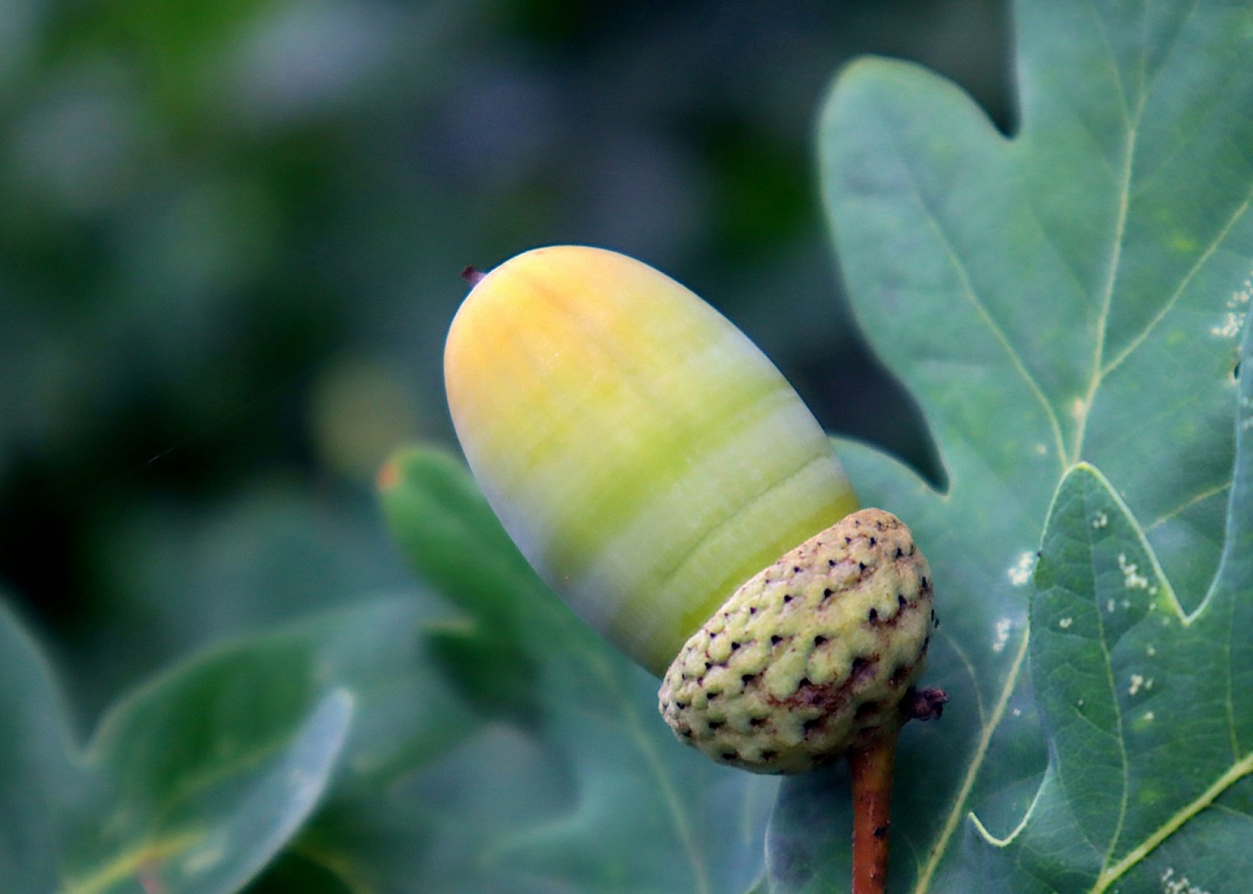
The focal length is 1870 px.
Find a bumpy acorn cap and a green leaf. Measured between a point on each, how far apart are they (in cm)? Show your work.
Bumpy acorn cap: at (807, 651), depth ≈ 8.9 cm
Green leaf: at (574, 746), depth ≈ 12.7 cm
Offset in the image plane ≈ 1.6 cm
Depth offset = 12.7 - 8.9 = 3.8 cm
Straight-line distance = sqrt(offset in the image plane^2 + depth offset^2) = sqrt(1.6^2 + 3.8^2) = 4.1 cm
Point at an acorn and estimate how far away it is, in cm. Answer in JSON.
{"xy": [688, 509], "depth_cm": 9.1}
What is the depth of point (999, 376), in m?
0.108
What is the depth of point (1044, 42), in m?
0.110
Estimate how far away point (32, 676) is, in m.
0.127
